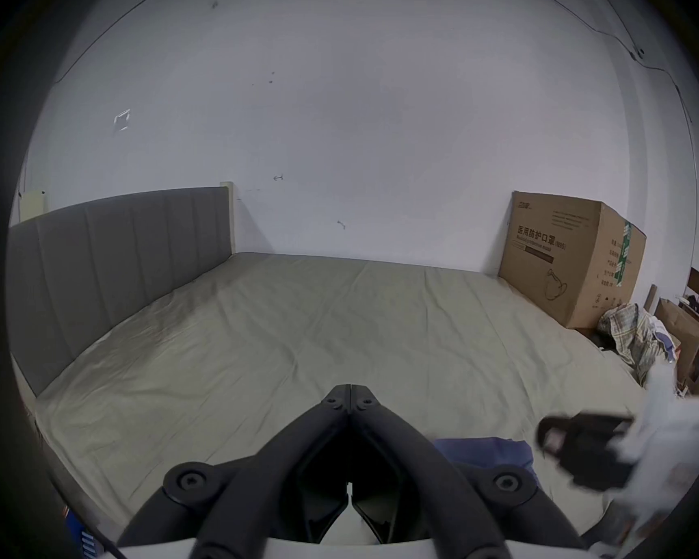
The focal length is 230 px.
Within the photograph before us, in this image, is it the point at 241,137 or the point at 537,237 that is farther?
the point at 241,137

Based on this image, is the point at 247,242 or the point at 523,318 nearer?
the point at 523,318

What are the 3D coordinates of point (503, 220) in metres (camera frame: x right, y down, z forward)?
(0.858, -0.337, 1.073)

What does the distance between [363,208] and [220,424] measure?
1043 mm

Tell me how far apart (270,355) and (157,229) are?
23.21 inches

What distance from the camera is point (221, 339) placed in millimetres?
462

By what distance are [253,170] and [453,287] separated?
1.11 meters

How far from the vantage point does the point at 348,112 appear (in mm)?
927

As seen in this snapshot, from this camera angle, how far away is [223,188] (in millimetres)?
974

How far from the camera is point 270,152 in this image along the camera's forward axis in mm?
1003

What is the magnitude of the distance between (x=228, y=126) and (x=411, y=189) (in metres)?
1.02

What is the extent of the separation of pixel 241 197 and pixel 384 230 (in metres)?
0.77

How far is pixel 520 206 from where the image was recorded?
3.152 ft

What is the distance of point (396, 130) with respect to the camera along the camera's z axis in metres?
0.95

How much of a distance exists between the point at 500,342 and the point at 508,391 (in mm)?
194

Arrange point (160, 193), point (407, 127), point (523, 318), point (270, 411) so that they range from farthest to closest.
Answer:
point (407, 127)
point (523, 318)
point (160, 193)
point (270, 411)

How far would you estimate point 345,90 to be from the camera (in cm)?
88.0

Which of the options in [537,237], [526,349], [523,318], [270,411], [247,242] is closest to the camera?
[270,411]

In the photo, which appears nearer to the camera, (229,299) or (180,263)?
(229,299)

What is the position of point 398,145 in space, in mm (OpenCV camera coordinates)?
(235, -649, 979)

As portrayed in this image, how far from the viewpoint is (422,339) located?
529 mm

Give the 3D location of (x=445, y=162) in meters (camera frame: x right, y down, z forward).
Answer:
(0.477, -0.586, 0.992)

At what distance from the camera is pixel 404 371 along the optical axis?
1.388 feet
